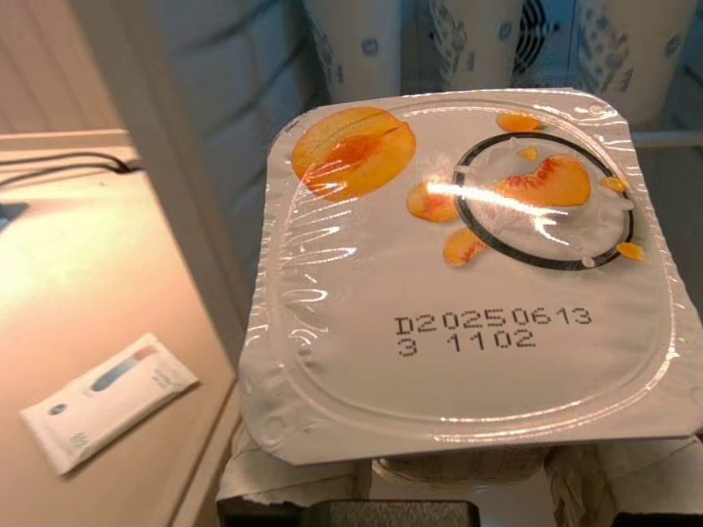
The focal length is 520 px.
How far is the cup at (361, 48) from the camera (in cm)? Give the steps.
Physical size: about 5.7 cm
Opposite edges: (316, 48), (400, 48)
Size in the image = 400 - 316 = 84 px
Distance from the camera = focal length * physical size / size in the image = 520 * 5.7 / 84 = 35.3 cm
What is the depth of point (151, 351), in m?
0.487
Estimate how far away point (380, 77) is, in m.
0.362
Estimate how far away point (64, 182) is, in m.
0.803
